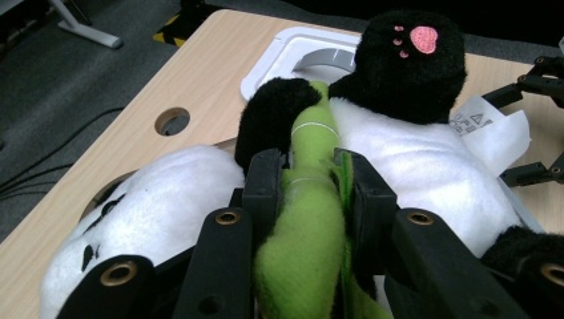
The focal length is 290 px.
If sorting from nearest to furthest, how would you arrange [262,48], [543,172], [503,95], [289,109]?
[289,109] < [543,172] < [503,95] < [262,48]

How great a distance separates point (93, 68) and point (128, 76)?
23.8 cm

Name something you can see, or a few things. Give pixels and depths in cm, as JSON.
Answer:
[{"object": "bright green plush stalk", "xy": [306, 219], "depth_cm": 7.7}]

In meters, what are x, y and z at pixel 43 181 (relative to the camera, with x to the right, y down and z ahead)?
(-0.964, 0.087, 1.155)

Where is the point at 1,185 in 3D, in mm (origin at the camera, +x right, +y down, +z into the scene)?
(-1137, 104, 1165)

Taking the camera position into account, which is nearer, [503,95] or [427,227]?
[427,227]

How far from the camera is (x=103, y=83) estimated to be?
4.700 feet

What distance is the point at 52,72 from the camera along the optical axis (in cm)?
152.3

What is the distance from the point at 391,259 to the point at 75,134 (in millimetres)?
1528

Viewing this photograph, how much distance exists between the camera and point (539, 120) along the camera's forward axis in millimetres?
328

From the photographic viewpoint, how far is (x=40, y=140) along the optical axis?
50.14 inches

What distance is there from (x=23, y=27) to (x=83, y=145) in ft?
3.771

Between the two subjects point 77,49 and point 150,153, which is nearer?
point 150,153

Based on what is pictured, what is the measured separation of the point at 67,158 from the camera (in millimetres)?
1202

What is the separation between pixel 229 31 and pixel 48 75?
1560 millimetres

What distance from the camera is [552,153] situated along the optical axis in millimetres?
306

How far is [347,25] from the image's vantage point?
1301 mm

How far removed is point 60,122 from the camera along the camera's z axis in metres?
1.316
